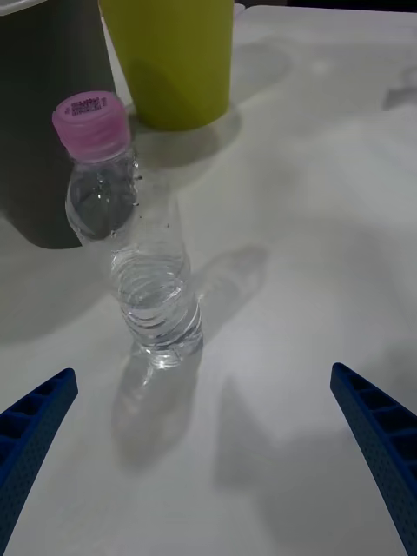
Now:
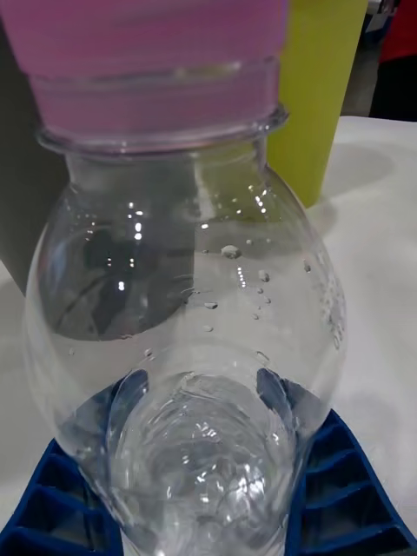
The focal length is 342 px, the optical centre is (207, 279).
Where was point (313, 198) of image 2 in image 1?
[223, 108]
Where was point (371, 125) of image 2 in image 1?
[279, 15]
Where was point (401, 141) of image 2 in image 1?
[303, 33]
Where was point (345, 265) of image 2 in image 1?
[246, 163]
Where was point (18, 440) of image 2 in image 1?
[45, 313]
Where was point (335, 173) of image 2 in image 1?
[243, 78]
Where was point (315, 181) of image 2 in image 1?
[221, 93]
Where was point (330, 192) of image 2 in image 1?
[238, 98]
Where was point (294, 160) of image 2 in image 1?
[199, 78]
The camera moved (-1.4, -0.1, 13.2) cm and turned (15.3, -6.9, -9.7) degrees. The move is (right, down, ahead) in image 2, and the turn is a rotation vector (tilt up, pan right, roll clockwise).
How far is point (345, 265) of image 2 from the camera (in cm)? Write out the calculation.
Match in image 1: (246, 163)
Lens distortion: small
With the camera's turn undone = (246, 163) rotated by (-15.3, 6.9, 9.7) degrees = (297, 268)
Parallax in x = 297 − 345 = -48 px
Pixels from centre = 297 − 207 = 90 px
Depth = (focal length × move right − pixels from centre × move ahead) / parallax = (342 × (-1.4) − 90 × 13.2) / (-48) = (-478.8 − 1188) / (-48) = -1666.8 / (-48) = 34.7 cm
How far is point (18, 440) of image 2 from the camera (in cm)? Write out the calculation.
Match in image 1: (45, 313)
Lens distortion: small
With the camera's turn undone = (45, 313) rotated by (-15.3, 6.9, 9.7) degrees = (75, 380)
Parallax in y = 380 − 440 = -60 px
Pixels from centre = 380 − 279 = 101 px
Depth = (focal length × move down − pixels from centre × move ahead) / parallax = (342 × (-0.1) − 101 × 13.2) / (-60) = (-34.2 − 1333.2) / (-60) = -1367.4 / (-60) = 22.8 cm
